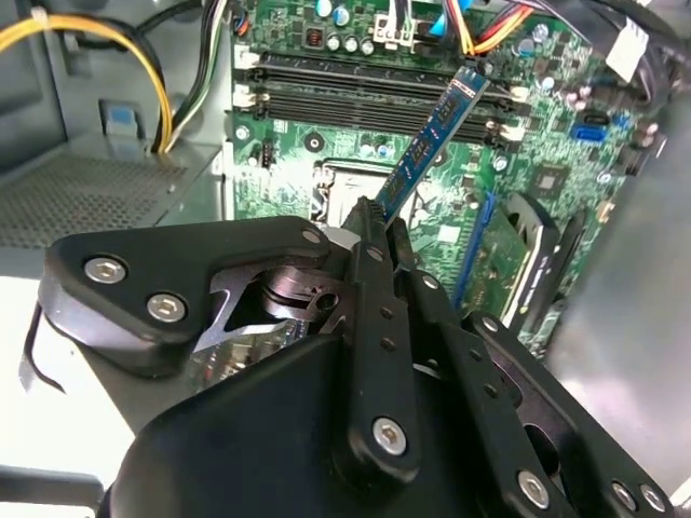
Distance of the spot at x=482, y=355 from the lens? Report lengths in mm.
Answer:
approx. 97 millimeters
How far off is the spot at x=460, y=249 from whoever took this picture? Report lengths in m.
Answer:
approx. 0.297 meters
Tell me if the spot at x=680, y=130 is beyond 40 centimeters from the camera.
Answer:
no
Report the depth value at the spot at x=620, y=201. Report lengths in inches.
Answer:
approx. 10.6 inches
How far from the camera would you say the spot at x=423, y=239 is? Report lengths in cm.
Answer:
approx. 29.2 centimeters
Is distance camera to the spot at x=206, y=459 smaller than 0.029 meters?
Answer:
no
